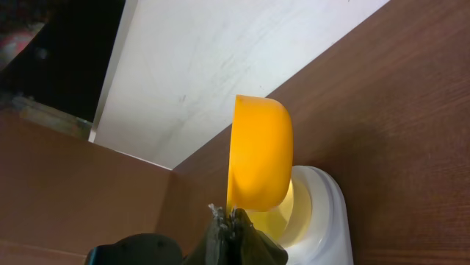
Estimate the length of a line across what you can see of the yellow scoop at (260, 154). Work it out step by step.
Physical size ≈ 2.9 cm
Endpoints: (229, 152), (292, 157)
Size in pixels = √((292 - 229)² + (157 - 152)²) = 63 px
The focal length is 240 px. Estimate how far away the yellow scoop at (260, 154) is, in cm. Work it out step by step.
Distance = focal length · physical size / size in pixels = 240 · 2.9 / 63 = 11.0 cm
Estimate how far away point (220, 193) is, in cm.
63.2
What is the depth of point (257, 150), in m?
0.102
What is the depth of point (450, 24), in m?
0.301
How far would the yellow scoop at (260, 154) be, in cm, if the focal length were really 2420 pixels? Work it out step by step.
Distance = focal length · physical size / size in pixels = 2420 · 2.9 / 63 = 111.4 cm
